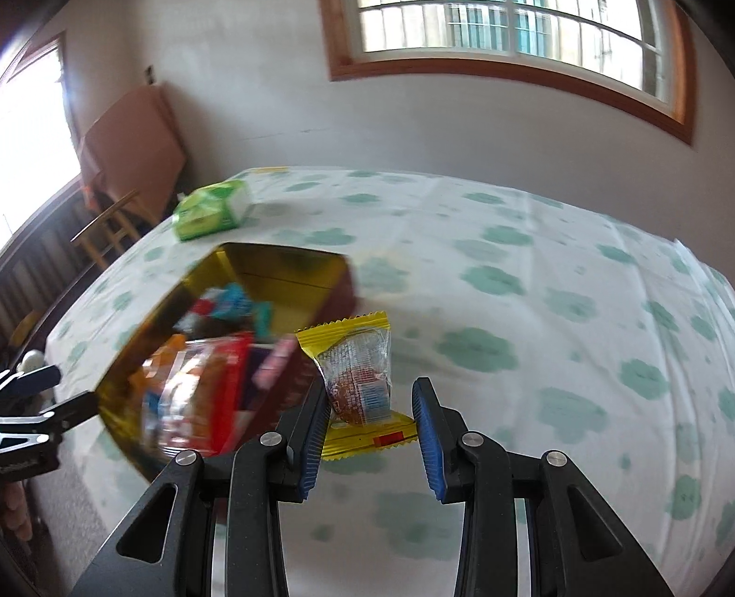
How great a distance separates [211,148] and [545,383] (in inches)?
86.94

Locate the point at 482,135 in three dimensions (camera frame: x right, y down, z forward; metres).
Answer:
(0.434, -0.626, 0.913)

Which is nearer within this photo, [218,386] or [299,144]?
[218,386]

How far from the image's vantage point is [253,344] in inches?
9.08

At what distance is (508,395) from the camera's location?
0.621ft

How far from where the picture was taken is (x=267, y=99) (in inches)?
47.62

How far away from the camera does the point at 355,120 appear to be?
111.6 cm

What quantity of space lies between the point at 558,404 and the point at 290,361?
200 mm

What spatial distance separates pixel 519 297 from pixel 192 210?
0.513m

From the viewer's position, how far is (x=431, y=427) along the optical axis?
0.083 m

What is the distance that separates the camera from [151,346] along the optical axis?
9.03 inches

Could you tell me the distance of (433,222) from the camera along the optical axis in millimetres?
374

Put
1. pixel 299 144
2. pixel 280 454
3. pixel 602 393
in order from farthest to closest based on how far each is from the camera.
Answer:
pixel 299 144
pixel 602 393
pixel 280 454

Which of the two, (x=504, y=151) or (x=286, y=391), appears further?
(x=504, y=151)

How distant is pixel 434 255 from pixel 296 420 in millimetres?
269

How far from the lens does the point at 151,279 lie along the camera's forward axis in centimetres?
37.2

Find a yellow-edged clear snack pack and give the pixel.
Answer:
(360,367)

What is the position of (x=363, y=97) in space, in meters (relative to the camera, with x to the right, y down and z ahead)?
(-0.019, -0.867, 1.022)

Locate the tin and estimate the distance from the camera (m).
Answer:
(276,269), 0.301 m
